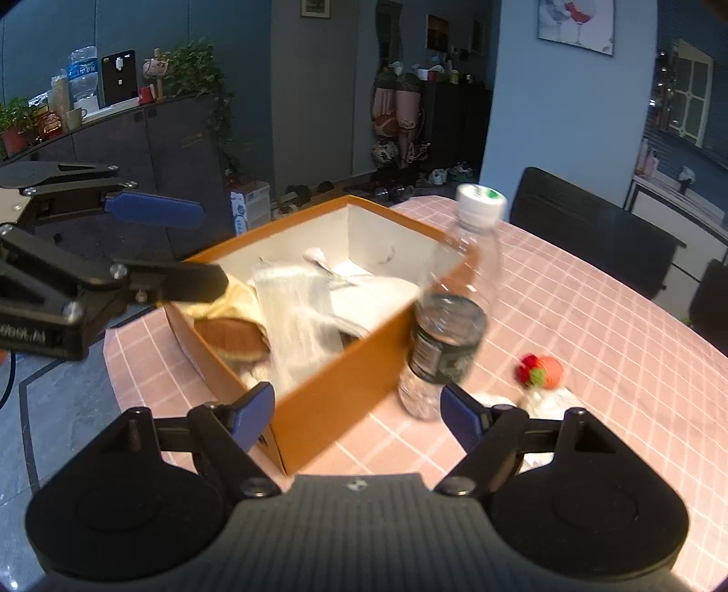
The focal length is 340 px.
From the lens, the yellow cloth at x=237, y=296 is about 30 centimeters away.
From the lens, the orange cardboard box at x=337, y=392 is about 26 centimeters away.
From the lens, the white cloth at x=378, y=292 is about 36 centimeters away.
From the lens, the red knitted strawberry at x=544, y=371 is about 34 centimeters away.
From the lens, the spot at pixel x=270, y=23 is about 154 centimeters away.
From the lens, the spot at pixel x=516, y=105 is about 156 centimeters away.
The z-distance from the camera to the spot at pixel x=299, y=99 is 205 centimeters.
